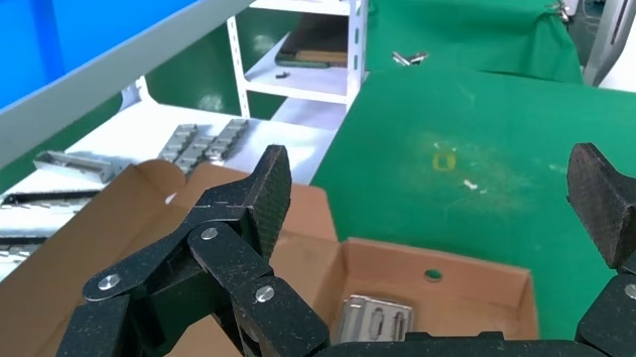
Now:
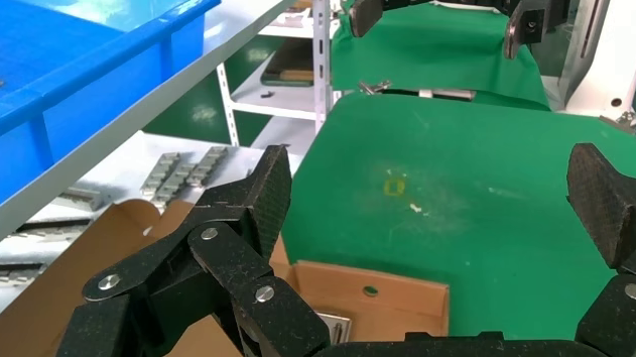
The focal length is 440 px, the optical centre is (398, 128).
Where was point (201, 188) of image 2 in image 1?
[221, 162]
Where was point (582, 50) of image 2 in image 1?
[612, 37]
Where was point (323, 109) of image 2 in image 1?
[357, 78]
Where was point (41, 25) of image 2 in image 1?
out of view
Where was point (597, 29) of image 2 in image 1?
[630, 14]
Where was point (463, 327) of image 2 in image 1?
[542, 320]
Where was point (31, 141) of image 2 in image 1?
[34, 35]
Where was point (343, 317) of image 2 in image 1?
[403, 305]
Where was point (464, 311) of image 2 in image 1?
[541, 301]
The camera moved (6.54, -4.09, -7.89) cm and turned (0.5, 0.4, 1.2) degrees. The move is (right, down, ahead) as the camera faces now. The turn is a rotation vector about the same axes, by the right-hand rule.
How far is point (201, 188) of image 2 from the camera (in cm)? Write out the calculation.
Match in image 1: (221, 162)
Lens distortion: small
With the camera's turn undone = (221, 162) rotated by (-0.5, -0.4, -1.2) degrees = (218, 170)
Shift in y = 170 - 188 = -18 px
Pixels from centre = 170 - 128 = 42 px
Depth = (focal length * move down - pixels from centre * move ahead) / shift = (440 * (-4.09) - 42 * (-7.89)) / (-18) = (-1799.6 - (-331.38)) / (-18) = -1468.22 / (-18) = 81.6 cm
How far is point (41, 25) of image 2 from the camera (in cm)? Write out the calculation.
Match in image 1: out of view, so can't triangulate
Depth by eye ~ 41.6 cm
